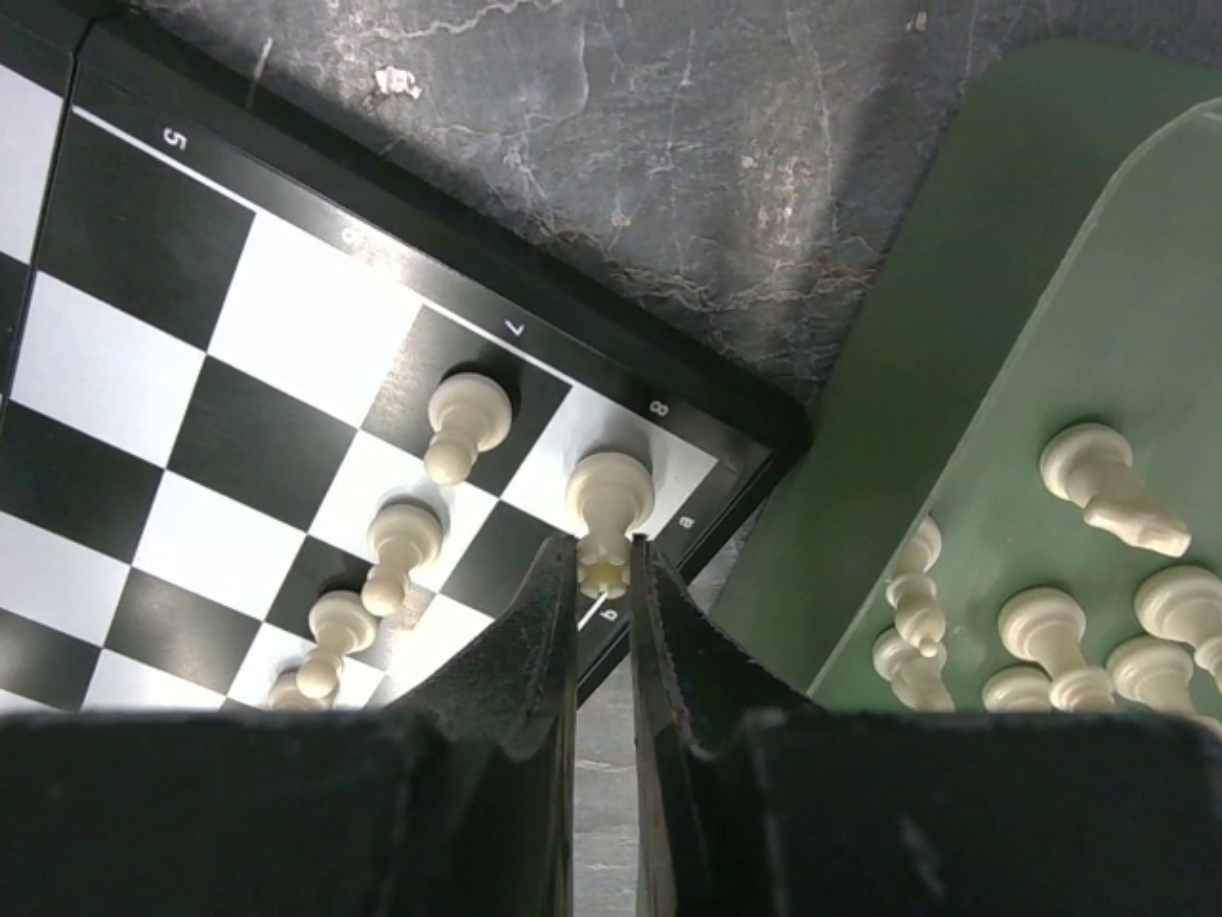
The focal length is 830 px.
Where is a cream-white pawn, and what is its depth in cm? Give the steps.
Pixel: (1083, 463)
Edge pixels: (1056, 437), (1185, 550)
Apparent size = √((1185 - 1056)² + (550 - 437)²) = 171 px
Real size ≈ 3.3 cm
Depth = focal length · real size / apparent size = 830 · 3.3 / 171 = 16.0 cm
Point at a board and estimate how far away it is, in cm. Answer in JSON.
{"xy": [157, 304], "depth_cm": 15.1}
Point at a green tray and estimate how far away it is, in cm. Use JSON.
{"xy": [1158, 276], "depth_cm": 15.6}
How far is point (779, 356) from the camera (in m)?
0.170
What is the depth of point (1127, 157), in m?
0.089
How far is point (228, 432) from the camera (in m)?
0.166
